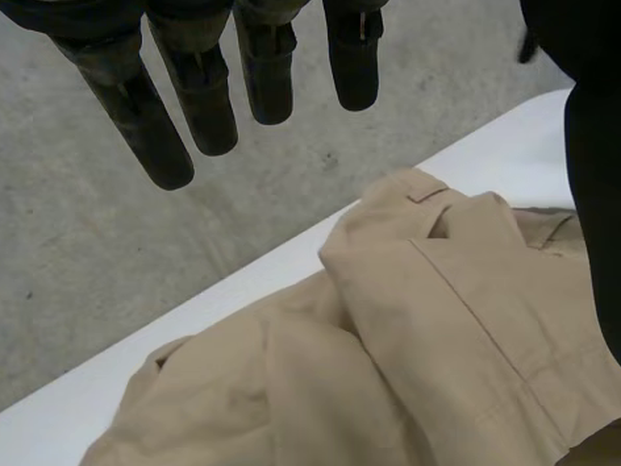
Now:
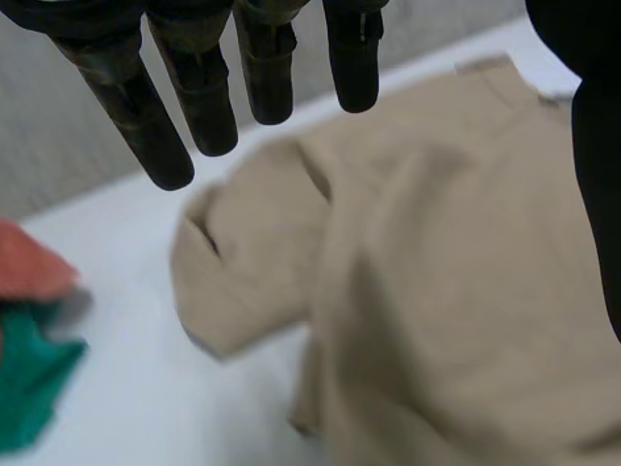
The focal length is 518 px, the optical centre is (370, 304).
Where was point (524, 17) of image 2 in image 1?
[443, 151]
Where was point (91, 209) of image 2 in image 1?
[30, 414]
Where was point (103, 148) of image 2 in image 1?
[42, 345]
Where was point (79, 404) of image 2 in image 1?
out of view
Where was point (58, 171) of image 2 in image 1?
out of view
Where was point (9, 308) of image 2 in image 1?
out of view
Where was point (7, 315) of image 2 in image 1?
out of view
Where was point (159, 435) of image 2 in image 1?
out of view
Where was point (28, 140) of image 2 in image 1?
out of view
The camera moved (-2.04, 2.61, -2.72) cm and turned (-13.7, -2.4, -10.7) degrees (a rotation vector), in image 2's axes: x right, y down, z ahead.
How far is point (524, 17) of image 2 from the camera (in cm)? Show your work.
Match in image 1: (443, 151)
Lens distortion: small
Corrected for the turn = (443, 151) rotated by (13.7, 2.4, 10.7) degrees = (517, 23)
Shift in x = 517 − 524 = -7 px, too small to triangulate
Estimated depth ≈ 78.9 cm
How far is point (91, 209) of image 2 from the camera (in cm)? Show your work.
Match in image 1: (30, 414)
Lens distortion: small
Corrected for the turn = (30, 414) rotated by (13.7, 2.4, 10.7) degrees = (60, 227)
Shift in x = 60 − 91 = -31 px
Pixels from centre = 60 − 370 = -310 px
Depth = (focal length × move right − pixels from centre × move ahead) ÷ shift = (518 × (-2.04) − (-310) × (-2.72)) ÷ (-31) = (-1056.72 − 843.2) ÷ (-31) = -1899.92 ÷ (-31) = 61.3 cm
